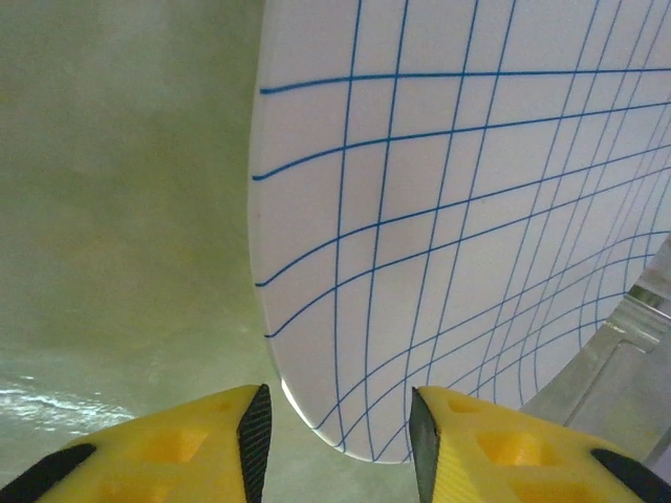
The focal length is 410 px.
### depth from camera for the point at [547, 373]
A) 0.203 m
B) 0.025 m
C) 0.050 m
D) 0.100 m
A

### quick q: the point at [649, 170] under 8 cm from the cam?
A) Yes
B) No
B

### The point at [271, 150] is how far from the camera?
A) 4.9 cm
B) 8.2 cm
B

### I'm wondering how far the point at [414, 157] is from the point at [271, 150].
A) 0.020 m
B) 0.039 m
B

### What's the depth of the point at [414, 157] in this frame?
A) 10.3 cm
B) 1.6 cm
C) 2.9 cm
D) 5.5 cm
A

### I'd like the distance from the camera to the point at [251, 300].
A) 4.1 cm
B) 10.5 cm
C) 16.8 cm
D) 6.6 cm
B

